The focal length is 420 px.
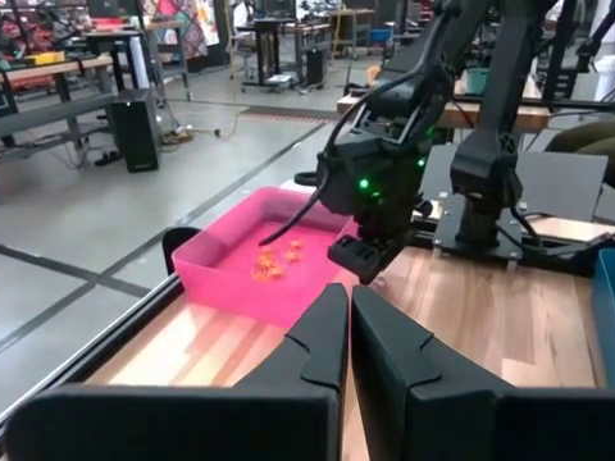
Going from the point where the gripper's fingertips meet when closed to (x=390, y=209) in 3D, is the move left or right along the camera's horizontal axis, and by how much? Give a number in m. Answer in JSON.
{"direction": "right", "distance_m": 0.082}

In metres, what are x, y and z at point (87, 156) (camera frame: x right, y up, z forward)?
(-1.955, 0.657, 3.714)

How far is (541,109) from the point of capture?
4.969 ft

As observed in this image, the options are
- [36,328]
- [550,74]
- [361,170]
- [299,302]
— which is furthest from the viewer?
[36,328]

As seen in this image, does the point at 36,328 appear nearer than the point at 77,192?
Yes

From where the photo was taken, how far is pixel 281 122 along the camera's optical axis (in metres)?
4.543

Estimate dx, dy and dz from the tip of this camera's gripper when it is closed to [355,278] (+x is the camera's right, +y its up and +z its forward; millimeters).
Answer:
(57, -48, 478)

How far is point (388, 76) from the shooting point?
436 mm

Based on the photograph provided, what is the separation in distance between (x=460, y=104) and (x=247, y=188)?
180.9 cm

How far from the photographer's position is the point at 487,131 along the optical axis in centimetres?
55.6

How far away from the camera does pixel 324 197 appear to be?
44.5cm

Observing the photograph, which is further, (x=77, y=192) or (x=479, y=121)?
(x=77, y=192)

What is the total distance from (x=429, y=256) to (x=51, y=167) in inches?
151.57

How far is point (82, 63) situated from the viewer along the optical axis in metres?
3.270

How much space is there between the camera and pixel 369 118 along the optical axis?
0.453 m

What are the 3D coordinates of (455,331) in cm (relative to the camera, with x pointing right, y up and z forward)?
(17.7, -12.0, 49.1)

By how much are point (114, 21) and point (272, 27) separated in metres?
2.213

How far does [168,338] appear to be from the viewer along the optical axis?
49.4 centimetres

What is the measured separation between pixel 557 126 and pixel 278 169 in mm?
2115

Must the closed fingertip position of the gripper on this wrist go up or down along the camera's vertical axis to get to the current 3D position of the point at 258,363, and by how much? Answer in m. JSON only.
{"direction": "down", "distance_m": 0.126}

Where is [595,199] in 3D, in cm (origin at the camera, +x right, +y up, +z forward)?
(102.3, 11.2, 144.5)

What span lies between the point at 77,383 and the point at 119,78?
13.444ft

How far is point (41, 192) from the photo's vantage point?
10.163 feet

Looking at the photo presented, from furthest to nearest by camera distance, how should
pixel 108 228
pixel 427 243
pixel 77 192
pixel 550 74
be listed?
pixel 77 192, pixel 108 228, pixel 550 74, pixel 427 243

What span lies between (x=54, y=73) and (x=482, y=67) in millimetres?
2999

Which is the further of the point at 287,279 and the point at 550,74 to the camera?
the point at 550,74

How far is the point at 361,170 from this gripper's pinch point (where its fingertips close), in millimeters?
322
